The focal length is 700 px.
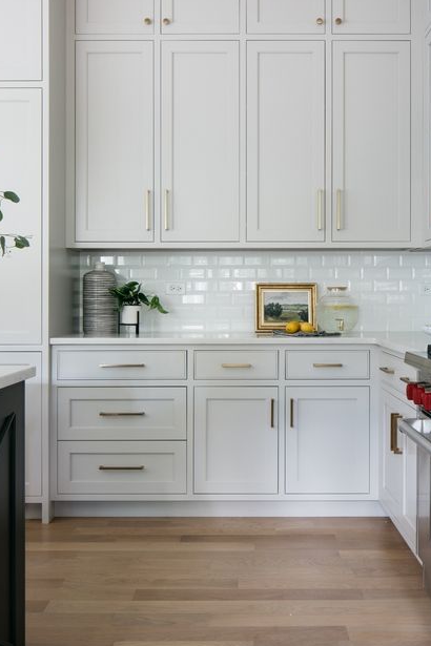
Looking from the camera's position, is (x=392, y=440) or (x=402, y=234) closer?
(x=392, y=440)

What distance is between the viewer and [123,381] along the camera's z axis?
138 inches

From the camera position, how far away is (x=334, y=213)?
3670 millimetres

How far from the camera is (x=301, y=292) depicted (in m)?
3.92

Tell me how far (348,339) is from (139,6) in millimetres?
2078

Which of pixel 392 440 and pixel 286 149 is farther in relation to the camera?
pixel 286 149

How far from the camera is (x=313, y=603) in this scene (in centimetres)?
259

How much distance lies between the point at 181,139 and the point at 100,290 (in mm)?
922

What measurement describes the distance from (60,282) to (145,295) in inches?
19.0

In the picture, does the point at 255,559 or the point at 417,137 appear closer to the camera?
the point at 255,559

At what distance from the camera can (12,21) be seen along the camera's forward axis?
3389 mm

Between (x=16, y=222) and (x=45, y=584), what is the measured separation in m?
1.65

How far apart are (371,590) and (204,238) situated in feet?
6.18

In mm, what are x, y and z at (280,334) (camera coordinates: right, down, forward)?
(337, 57, 3646)

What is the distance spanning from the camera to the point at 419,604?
2.57 metres

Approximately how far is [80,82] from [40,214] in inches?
31.5

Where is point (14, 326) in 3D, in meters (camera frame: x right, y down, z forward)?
(-0.98, 0.01, 3.48)

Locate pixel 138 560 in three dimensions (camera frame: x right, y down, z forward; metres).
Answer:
(-0.32, 0.98, 3.04)

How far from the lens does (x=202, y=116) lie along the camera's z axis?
12.0 ft

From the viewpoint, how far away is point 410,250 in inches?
153

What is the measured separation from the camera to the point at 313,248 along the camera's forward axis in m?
3.71
